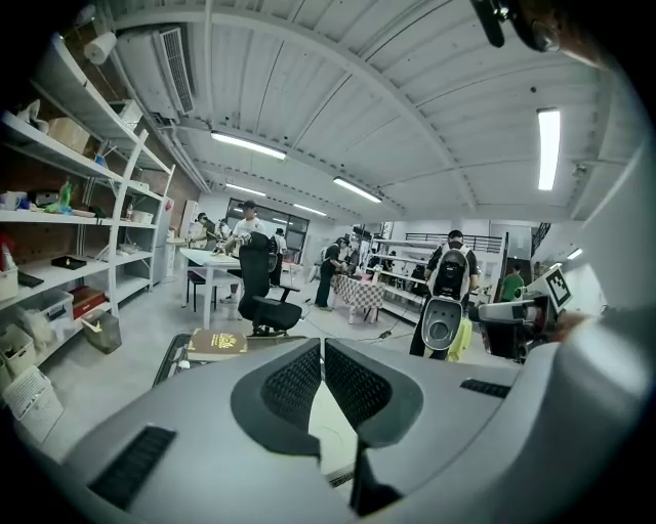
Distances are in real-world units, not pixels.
Straight-line distance, the point at (322, 118) to the point at (368, 282): two hundred seventy-one centimetres.
The distance from the camera to the point at (284, 218) is four hundred ninety-three centimetres.
From the viewpoint of this photo, the point at (456, 171) is one hundred sixty-three centimetres away.
The distance from the camera to the point at (275, 181) comes out to four hundred nine centimetres.
From the lens, the point at (322, 118) is about one hundred sixty-two centimetres away.
Along the camera's viewing axis, the point at (347, 177) is three hundred four centimetres out.
The photo places the point at (252, 135) at a depth of two hundred six centimetres.
